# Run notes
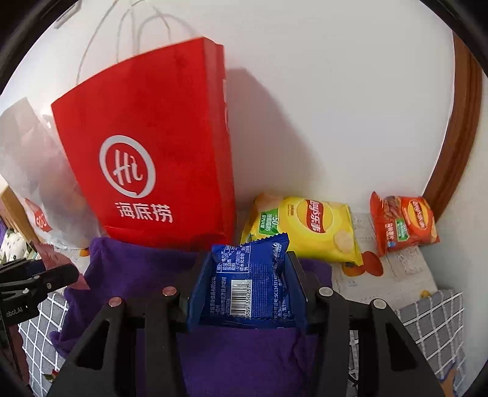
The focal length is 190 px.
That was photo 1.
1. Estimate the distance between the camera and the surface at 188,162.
Around 172 mm
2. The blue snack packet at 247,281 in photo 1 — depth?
Around 101 mm
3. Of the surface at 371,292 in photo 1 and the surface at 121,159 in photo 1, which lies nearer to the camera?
The surface at 121,159 in photo 1
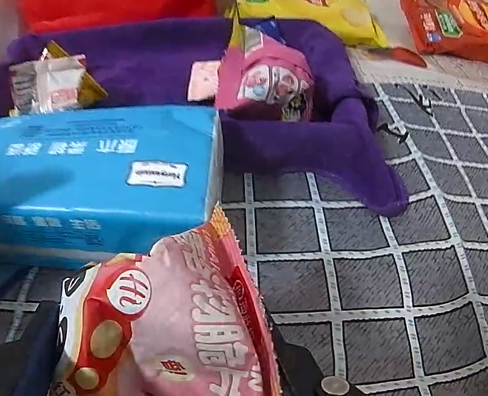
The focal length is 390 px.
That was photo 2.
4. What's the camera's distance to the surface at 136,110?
Around 211 mm
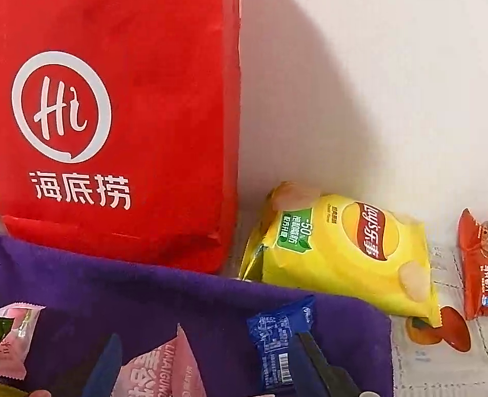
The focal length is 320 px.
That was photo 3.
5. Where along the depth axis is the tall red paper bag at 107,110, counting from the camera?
Around 178 mm
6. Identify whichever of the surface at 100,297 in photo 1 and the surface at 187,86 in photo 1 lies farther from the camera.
The surface at 100,297 in photo 1
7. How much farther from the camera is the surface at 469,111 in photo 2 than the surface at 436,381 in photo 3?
125 mm
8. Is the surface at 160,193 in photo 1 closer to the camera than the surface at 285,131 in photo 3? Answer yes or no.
Yes
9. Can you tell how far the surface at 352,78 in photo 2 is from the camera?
Around 278 mm
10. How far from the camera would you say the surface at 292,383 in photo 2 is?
Around 80 mm
